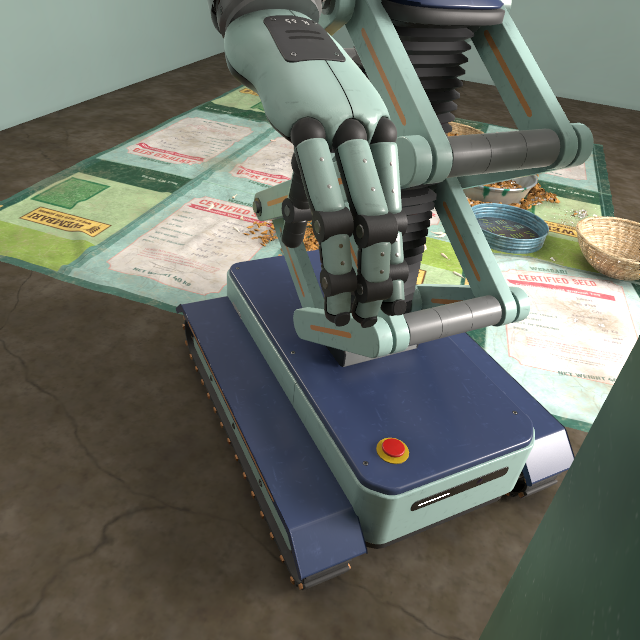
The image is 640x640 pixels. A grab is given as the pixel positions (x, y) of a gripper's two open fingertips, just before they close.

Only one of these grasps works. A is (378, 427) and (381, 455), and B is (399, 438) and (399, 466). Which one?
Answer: B

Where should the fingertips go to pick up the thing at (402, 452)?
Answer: [[383, 469], [399, 432]]

